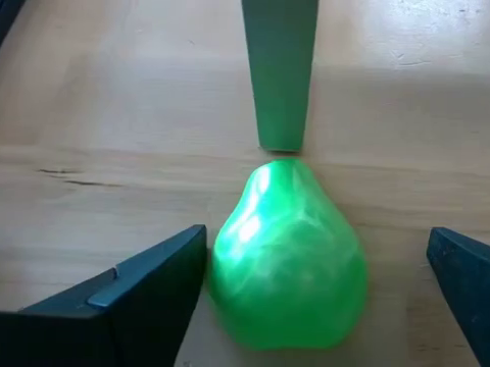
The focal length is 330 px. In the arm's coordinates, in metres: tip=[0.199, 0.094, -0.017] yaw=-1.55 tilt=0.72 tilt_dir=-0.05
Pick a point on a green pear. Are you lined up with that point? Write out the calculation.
Green pear: at (285, 256)
Spot straight below the gripper: (317, 243)
Error right in the image ~ -0.012 m
Error up in the image ~ -0.009 m
Image right, in the arm's axes = (cos(yaw), sin(yaw)) = (cos(-1.55), sin(-1.55)) = (0.021, -1.000)
Image up, in the arm's axes = (-sin(yaw), cos(yaw)) = (1.000, 0.021)
Move = error right * image right + error up * image up = -0.012 * (0.021, -1.000) + (-0.009) * (1.000, 0.021) = (-0.009, 0.012) m
New position = tip + move = (0.199, 0.094) + (-0.009, 0.012) = (0.190, 0.106) m
Distance to move = sqrt((-0.009)**2 + 0.012**2) = 0.015 m
Lined up (within 0.02 m)? 0.015 < 0.02, so yes
